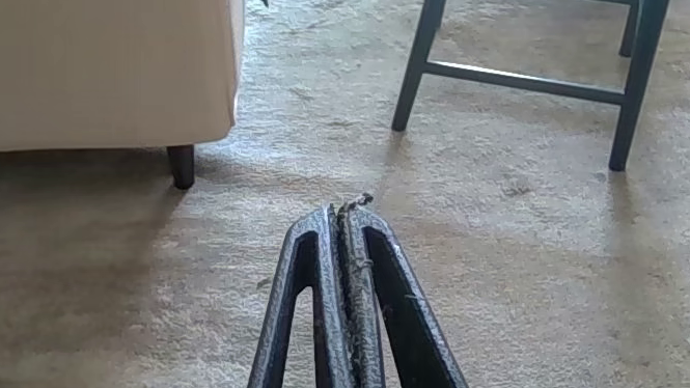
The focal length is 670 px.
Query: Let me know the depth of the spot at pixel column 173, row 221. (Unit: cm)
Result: about 103.2 centimeters
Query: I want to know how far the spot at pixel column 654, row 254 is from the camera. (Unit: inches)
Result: about 40.2 inches
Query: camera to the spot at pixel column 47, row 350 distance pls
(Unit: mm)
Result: about 850 millimeters
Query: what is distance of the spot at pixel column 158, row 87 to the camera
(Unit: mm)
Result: about 886 millimeters
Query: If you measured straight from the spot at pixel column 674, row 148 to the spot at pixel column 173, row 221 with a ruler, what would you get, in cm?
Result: about 85.3 centimeters
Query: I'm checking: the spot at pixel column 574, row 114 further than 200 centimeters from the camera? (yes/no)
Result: no
